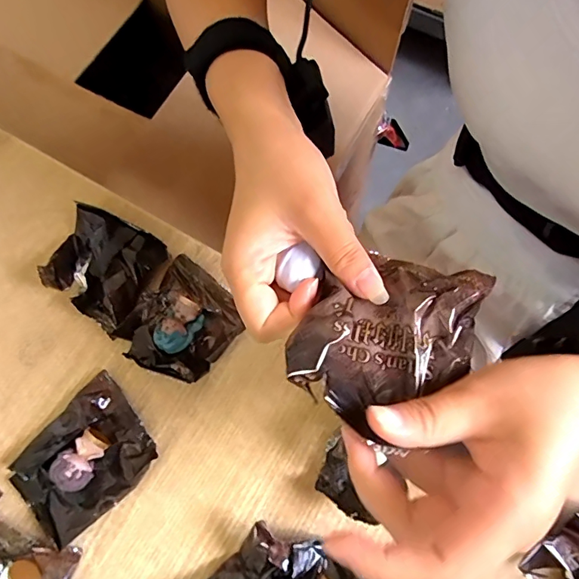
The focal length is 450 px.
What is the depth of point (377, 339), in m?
0.194
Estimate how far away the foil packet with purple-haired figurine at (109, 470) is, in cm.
30.6
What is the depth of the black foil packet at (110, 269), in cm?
34.2
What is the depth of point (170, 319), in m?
0.316
